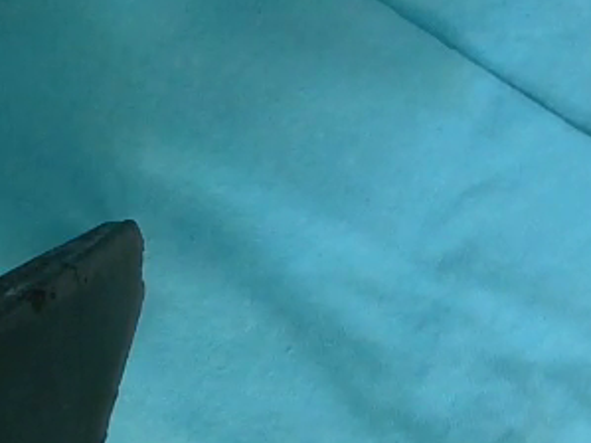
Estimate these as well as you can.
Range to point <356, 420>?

22.3 centimeters

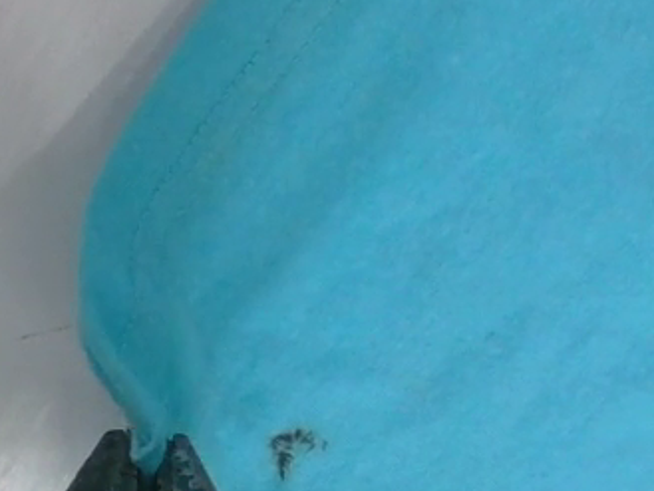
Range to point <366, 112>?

16.3 centimeters

